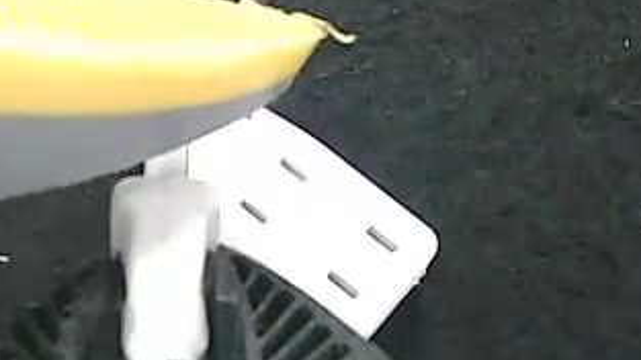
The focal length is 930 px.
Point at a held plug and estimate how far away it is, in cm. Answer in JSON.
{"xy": [158, 334], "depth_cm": 12.1}
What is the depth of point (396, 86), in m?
0.210
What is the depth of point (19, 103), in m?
0.099
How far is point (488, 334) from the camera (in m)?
0.183
